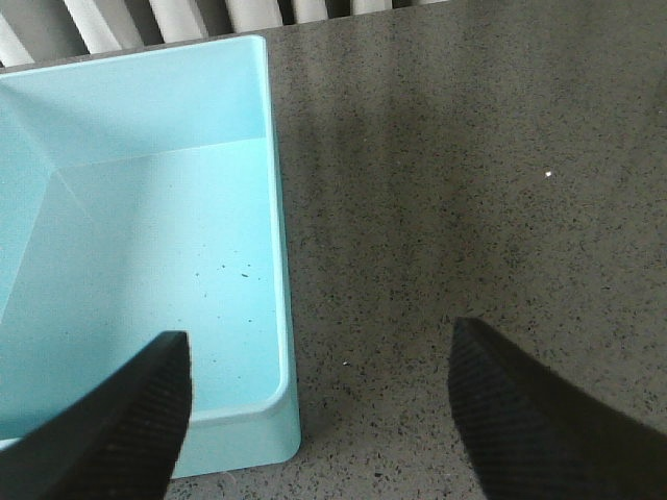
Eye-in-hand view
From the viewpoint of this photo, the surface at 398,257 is 392 millimetres away.
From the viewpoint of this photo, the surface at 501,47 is 554 millimetres away.
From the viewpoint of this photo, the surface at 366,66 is 562 millimetres away.
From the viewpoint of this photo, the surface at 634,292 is 352 millimetres away.
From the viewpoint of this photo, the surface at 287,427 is 259 millimetres away.
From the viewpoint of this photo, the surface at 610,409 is 76 millimetres away.
